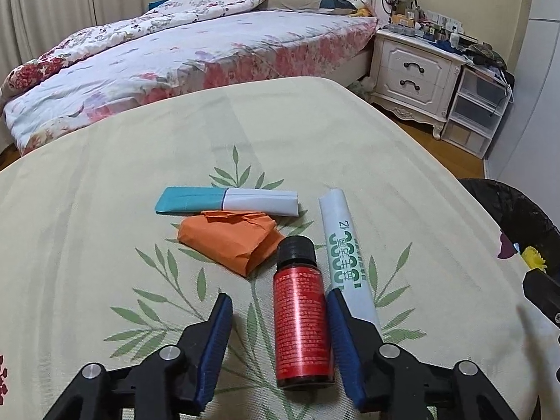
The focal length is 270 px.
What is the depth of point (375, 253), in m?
0.15
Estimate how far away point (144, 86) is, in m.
0.40
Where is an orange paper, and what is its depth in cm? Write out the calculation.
Pixel: (236, 240)
Edges: (215, 261), (242, 212)
Size in the image = sqrt((242 - 215)^2 + (261 - 212)^2) = 56 px
Physical size: about 3.0 cm
Distance = focal length * physical size / size in the image = 270 * 3.0 / 56 = 14.5 cm
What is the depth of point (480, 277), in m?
0.14
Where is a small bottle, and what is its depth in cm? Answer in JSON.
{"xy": [303, 350], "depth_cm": 9.5}
